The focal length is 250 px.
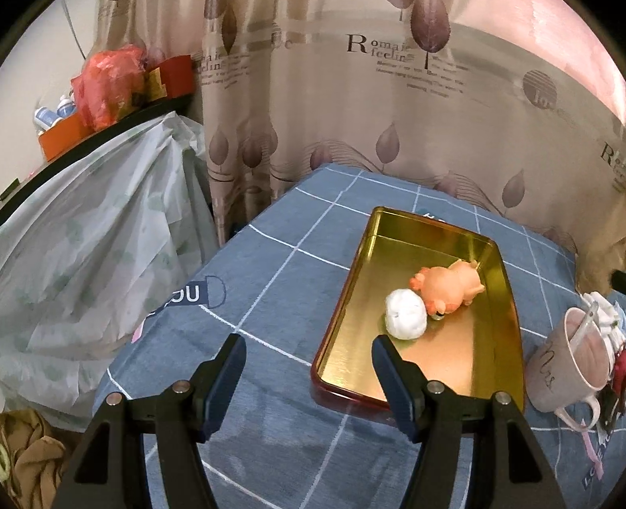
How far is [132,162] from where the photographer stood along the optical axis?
455 mm

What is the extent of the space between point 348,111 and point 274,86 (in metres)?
0.16

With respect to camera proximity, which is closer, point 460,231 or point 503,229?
point 460,231

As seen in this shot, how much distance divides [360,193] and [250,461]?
41.7 centimetres

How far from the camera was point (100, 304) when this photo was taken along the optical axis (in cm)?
45.0

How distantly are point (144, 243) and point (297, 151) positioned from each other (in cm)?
43.8

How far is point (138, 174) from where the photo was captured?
0.47 m

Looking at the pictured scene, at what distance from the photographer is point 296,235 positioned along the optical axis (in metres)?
0.33

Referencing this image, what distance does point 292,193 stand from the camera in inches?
15.76

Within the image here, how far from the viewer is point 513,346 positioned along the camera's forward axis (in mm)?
156

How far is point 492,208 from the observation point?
1.364 feet

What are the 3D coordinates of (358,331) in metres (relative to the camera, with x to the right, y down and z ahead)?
(0.043, 0.072, 0.221)

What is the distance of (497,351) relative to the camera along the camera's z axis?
0.18 metres

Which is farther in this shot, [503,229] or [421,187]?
[421,187]

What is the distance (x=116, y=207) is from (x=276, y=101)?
439 millimetres

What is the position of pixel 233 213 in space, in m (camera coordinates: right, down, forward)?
(-0.224, -0.116, 0.664)

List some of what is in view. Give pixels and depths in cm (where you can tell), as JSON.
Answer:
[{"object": "leaf-print curtain", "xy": [392, 114], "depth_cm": 40.4}, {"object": "white soft ball", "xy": [406, 319], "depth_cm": 20.2}, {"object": "pink mug", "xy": [572, 364]}, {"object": "orange soft pig toy", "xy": [448, 284], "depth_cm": 21.0}, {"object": "gold tin tray", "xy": [489, 356], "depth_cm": 18.9}]

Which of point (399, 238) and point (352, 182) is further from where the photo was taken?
point (352, 182)
